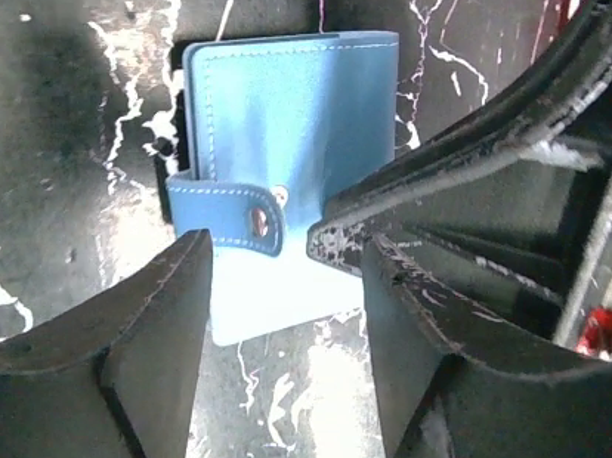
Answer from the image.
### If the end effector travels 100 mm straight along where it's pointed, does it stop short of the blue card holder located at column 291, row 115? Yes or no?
no

